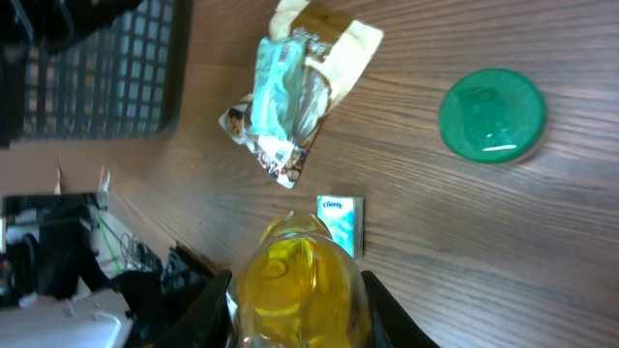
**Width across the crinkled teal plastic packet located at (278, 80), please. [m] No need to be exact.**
0.06

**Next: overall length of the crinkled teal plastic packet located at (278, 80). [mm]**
119

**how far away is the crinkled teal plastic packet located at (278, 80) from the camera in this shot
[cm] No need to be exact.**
37

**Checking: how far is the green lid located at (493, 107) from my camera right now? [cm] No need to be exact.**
21

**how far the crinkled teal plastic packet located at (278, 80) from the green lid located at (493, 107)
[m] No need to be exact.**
0.23

